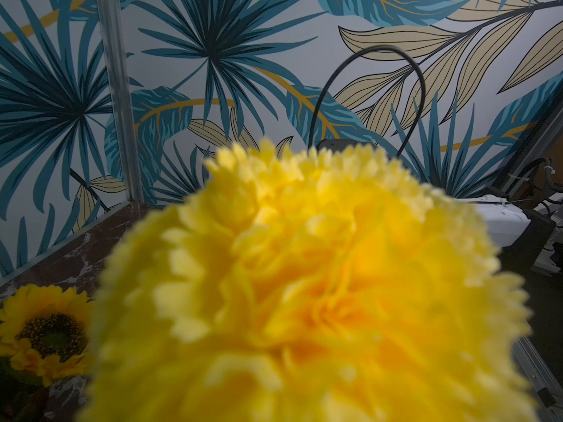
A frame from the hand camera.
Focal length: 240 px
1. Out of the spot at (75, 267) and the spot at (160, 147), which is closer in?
The spot at (75, 267)
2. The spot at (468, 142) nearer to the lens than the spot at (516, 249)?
No
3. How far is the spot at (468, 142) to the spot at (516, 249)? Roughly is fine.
31 cm
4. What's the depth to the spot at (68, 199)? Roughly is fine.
64 cm
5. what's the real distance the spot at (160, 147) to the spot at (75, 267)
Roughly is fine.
37 cm
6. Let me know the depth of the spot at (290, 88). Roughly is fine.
57 cm
